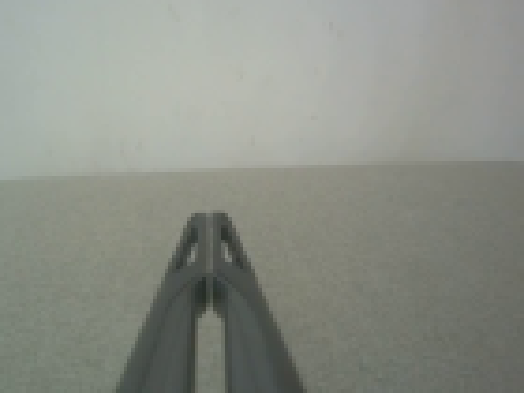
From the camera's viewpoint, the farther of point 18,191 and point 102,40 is point 102,40.
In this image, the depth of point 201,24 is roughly fifty-three centimetres.
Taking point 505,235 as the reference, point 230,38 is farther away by seventeen centimetres.
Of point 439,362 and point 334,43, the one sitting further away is point 334,43.
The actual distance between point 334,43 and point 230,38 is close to nineteen centimetres.
